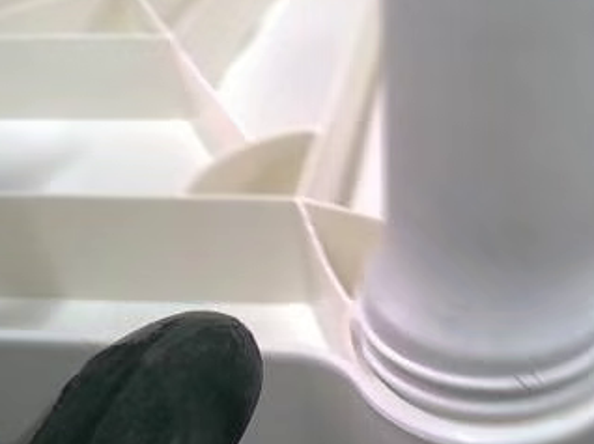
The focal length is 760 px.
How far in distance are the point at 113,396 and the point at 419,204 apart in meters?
0.055

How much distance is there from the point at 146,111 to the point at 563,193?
22.0cm

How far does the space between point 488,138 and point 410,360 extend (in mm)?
43

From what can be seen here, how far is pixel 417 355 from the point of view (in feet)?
0.396

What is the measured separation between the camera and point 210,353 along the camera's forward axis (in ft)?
0.286

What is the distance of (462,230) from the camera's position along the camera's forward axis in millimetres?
107

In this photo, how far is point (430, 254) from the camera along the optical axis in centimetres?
11.3

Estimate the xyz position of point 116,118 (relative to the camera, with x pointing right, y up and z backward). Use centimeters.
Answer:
(-6.6, 3.9, -30.0)

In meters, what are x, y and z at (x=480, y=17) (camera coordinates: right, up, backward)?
(0.022, 0.024, -0.088)

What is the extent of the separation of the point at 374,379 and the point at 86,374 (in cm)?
6.4

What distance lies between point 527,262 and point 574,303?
13 mm

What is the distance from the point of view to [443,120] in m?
0.097

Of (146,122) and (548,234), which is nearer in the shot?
(548,234)

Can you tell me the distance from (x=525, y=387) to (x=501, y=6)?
5.9cm

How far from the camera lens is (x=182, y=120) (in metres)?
0.293

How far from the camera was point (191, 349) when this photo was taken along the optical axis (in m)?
0.084

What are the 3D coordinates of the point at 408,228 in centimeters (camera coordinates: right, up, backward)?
(1.7, -0.1, -11.4)

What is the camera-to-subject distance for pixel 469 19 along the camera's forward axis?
8.9cm

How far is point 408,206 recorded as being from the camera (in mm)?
112
